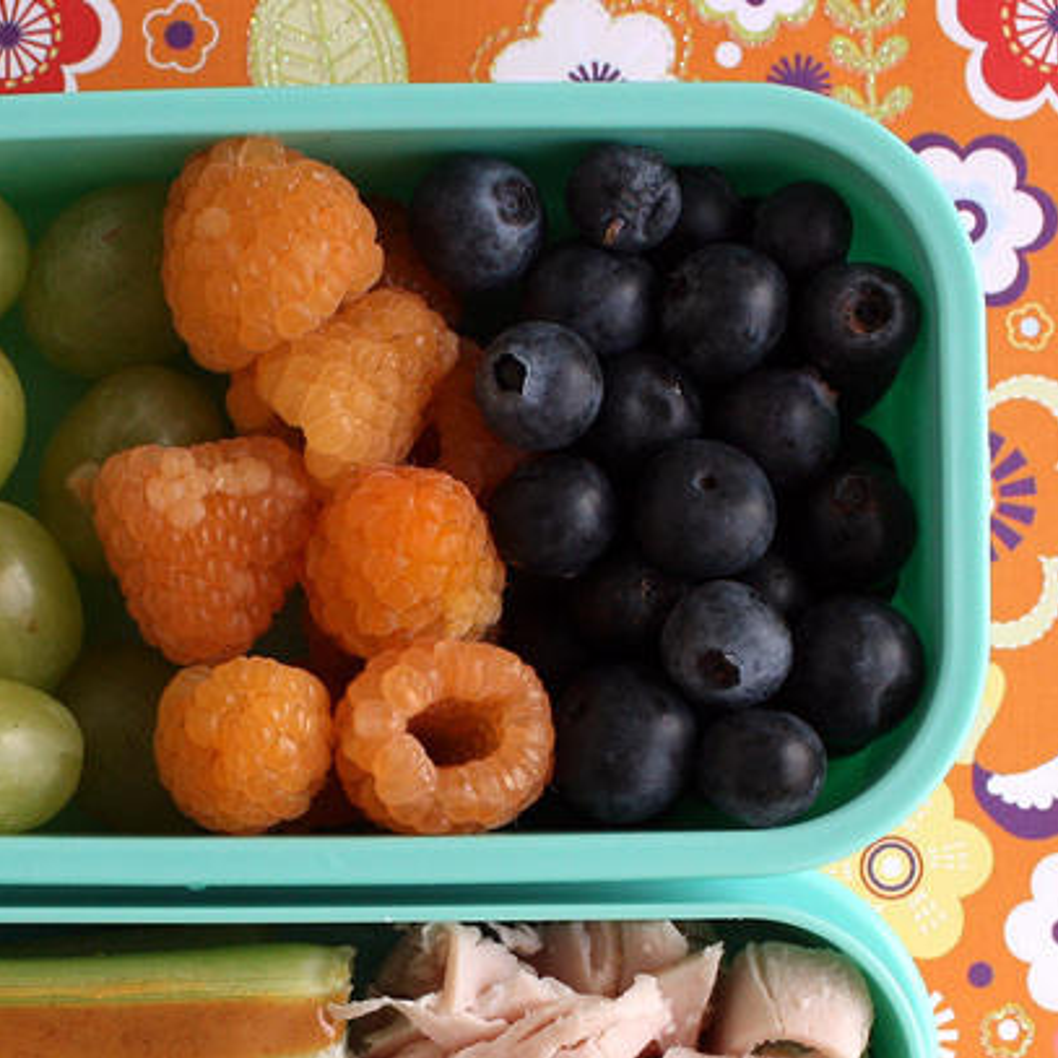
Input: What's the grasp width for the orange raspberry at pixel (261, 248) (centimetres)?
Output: ~2.7cm
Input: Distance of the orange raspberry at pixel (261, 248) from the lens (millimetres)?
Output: ~306mm
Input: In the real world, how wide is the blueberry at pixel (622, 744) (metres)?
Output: ~0.019m
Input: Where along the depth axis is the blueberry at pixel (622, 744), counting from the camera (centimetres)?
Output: ~30.6cm
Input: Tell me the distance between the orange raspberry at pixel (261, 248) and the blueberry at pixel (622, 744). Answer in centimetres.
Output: ~7.1cm
